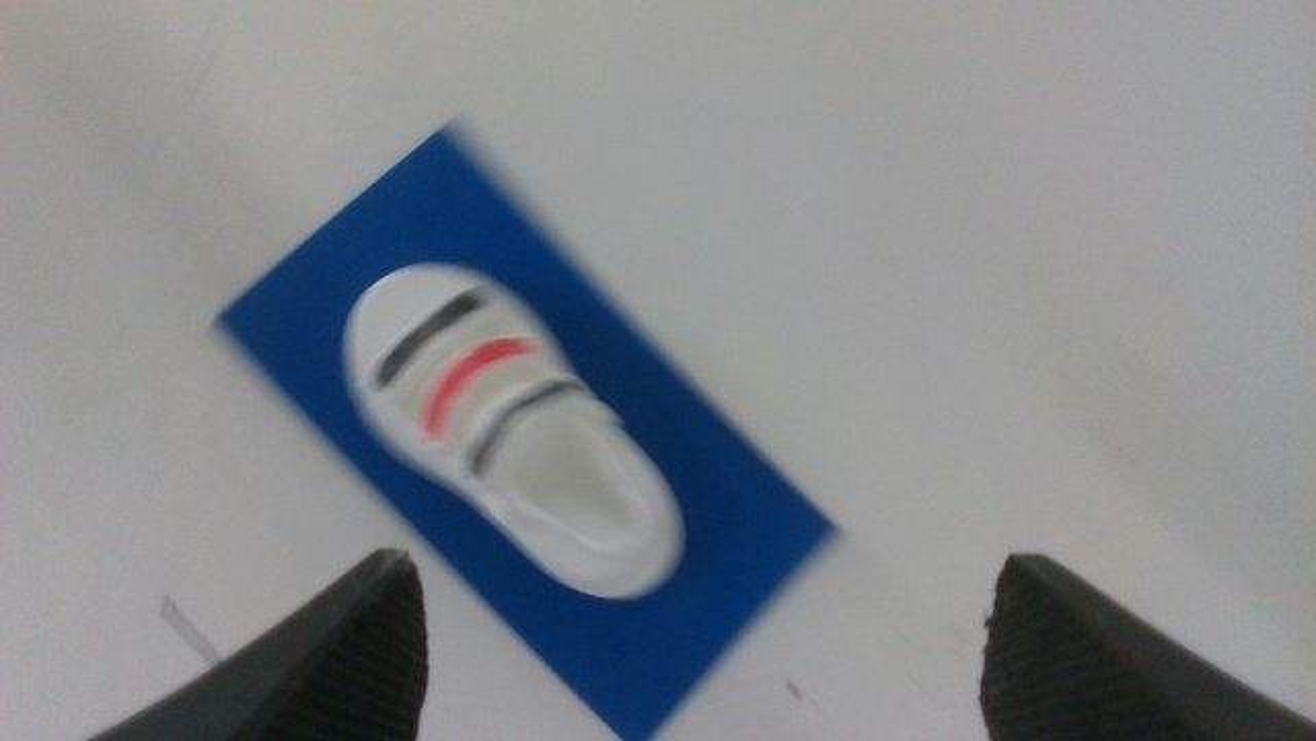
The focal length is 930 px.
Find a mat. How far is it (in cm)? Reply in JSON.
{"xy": [700, 495], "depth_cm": 30.4}
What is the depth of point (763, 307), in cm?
31.8
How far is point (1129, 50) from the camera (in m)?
0.351
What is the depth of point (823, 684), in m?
0.301
